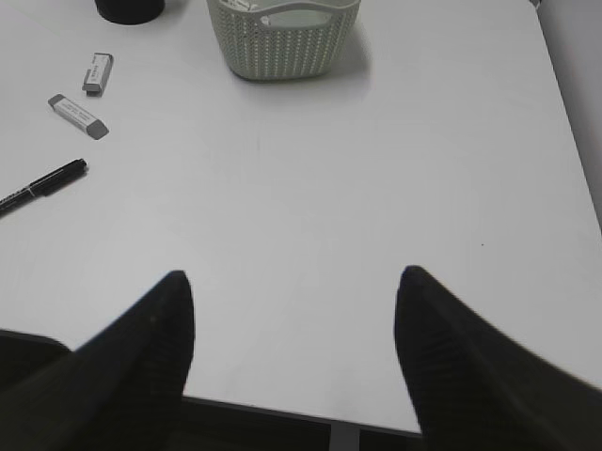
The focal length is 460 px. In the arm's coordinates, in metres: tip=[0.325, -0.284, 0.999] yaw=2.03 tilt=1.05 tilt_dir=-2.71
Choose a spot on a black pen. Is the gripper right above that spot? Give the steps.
Black pen: at (71, 171)
Where the gripper would land: (276, 447)
Error right in the image ≈ -0.178 m
Error up in the image ≈ 0.210 m
Image right, in the arm's axes = (cos(yaw), sin(yaw)) = (cos(2.03), sin(2.03)) = (-0.443, 0.896)
Image up, in the arm's axes = (-sin(yaw), cos(yaw)) = (-0.896, -0.443)
Move = error right × image right + error up × image up = -0.178 × (-0.443, 0.896) + 0.210 × (-0.896, -0.443) = (-0.109, -0.253) m
Target = tip + move = (0.325, -0.284) + (-0.109, -0.253) = (0.216, -0.537) m
Length of the move = √((-0.109)² + (-0.253)²) = 0.275 m
Lined up (within 0.02 m)? 0.275 ≥ 0.02, so no
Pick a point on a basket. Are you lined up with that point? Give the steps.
Basket: at (273, 39)
Where the gripper would land: (276, 447)
Error right in the image ≈ -0.010 m
Error up in the image ≈ 0.338 m
Image right, in the arm's axes = (cos(yaw), sin(yaw)) = (cos(2.03), sin(2.03)) = (-0.443, 0.896)
Image up, in the arm's axes = (-sin(yaw), cos(yaw)) = (-0.896, -0.443)
Move = error right × image right + error up × image up = -0.010 × (-0.443, 0.896) + 0.338 × (-0.896, -0.443) = (-0.298, -0.159) m
Target = tip + move = (0.325, -0.284) + (-0.298, -0.159) = (0.027, -0.443) m
Length of the move = √((-0.298)² + (-0.159)²) = 0.338 m
Lined up (within 0.02 m)? 0.338 ≥ 0.02, so no
